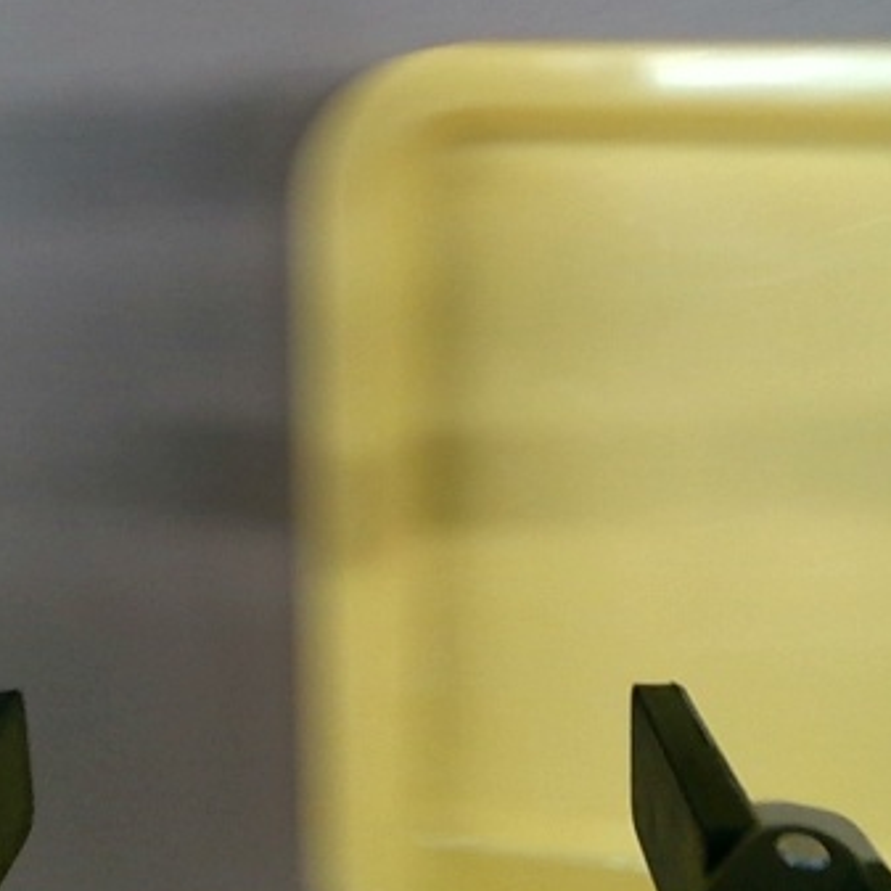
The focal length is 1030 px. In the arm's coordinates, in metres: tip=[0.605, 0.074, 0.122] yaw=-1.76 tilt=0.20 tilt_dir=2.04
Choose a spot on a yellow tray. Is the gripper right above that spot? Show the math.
Yellow tray: at (794, 382)
Where the gripper would land: (424, 444)
Offset right in the picture ≈ 0.096 m
Offset up in the picture ≈ 0.020 m
Picture right, in the arm's axes = (cos(yaw), sin(yaw)) = (cos(-1.76), sin(-1.76)) = (-0.188, -0.982)
Picture up, in the arm's axes = (-sin(yaw), cos(yaw)) = (0.982, -0.188)
Move = offset right × picture right + offset up × picture up = 0.096 × (-0.188, -0.982) + 0.020 × (0.982, -0.188) = (0.002, -0.098) m
Target = tip + move = (0.605, 0.074) + (0.002, -0.098) = (0.607, -0.024) m
Length of the move = √(0.002² + (-0.098)²) = 0.098 m
Lined up (within 0.02 m)? 0.098 ≥ 0.02, so no
